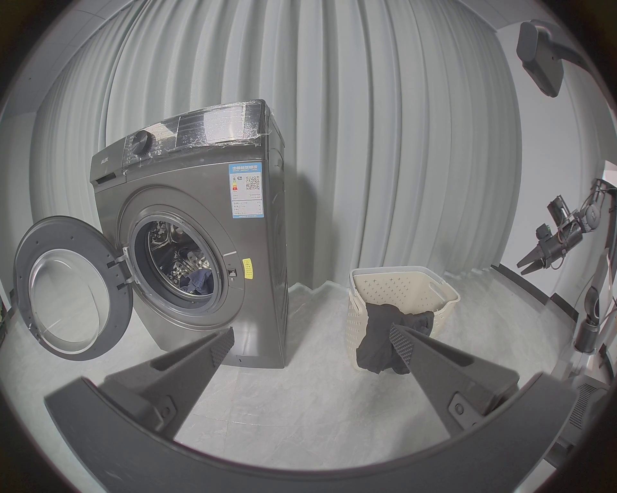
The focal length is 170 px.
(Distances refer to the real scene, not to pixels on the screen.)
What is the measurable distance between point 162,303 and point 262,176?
519 millimetres

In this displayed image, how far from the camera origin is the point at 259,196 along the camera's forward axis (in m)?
0.314

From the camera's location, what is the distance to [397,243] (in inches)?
39.90

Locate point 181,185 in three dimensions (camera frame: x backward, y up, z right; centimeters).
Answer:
(-29.1, 12.9, -27.1)

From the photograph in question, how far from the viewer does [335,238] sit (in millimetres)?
1014

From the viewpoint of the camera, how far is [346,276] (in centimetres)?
104.9

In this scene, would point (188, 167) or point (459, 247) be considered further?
point (459, 247)

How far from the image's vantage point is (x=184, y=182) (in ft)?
0.949

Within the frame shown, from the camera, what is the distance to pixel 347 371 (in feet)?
1.838

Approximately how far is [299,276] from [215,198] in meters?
0.838

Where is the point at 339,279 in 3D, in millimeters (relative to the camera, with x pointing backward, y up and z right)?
(-1091, -223, 210)

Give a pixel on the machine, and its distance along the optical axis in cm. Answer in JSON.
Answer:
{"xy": [258, 270], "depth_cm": 37.8}

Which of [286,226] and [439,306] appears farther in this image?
[286,226]

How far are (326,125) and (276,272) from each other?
74.6cm

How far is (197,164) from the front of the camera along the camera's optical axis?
0.911 ft

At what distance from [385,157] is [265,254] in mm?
837

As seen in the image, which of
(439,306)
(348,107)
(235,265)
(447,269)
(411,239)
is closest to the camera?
(235,265)

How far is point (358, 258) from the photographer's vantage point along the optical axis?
1015mm
